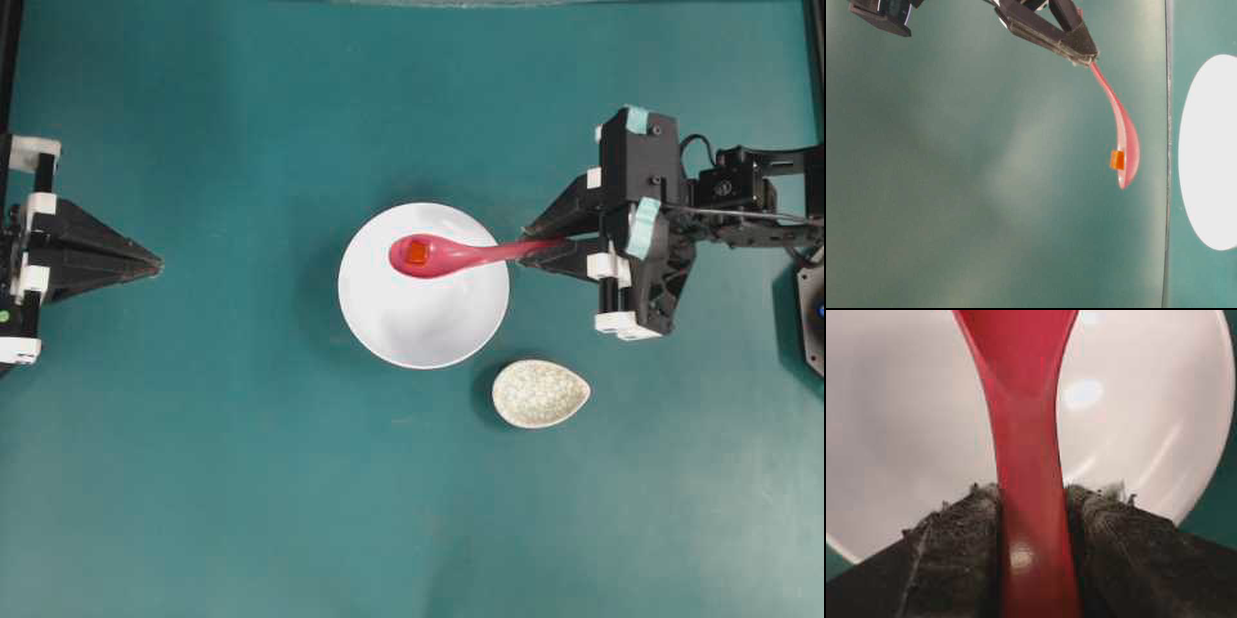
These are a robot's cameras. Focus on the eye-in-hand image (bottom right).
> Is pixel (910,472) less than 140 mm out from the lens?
No.
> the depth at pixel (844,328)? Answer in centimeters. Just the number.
31.4
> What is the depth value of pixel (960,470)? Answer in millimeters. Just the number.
330
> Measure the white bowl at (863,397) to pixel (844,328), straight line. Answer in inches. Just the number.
1.0
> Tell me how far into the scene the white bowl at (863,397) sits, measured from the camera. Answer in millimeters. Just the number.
323
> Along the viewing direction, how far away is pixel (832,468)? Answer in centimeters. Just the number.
29.2
